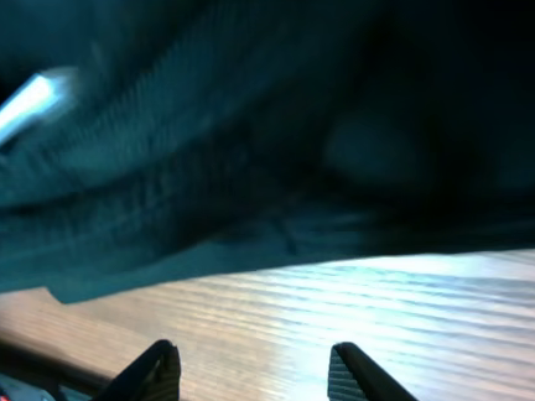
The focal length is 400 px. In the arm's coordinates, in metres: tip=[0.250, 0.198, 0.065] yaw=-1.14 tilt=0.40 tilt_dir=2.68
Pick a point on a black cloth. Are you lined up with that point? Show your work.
Black cloth: pixel (299, 129)
Where the gripper would land: (316, 191)
Offset right in the picture ~ -0.008 m
Offset up in the picture ~ 0.023 m
Picture right, in the arm's axes = (cos(yaw), sin(yaw)) = (cos(-1.14), sin(-1.14)) = (0.418, -0.909)
Picture up, in the arm's axes = (-sin(yaw), cos(yaw)) = (0.909, 0.418)
Move = offset right * picture right + offset up * picture up = -0.008 * (0.418, -0.909) + 0.023 * (0.909, 0.418) = (0.018, 0.017) m
Goal = tip + move = (0.250, 0.198) + (0.018, 0.017) = (0.268, 0.215) m
Distance to move = sqrt(0.018**2 + 0.017**2) = 0.025 m
Lined up (within 0.02 m)? 0.025 >= 0.02, so no
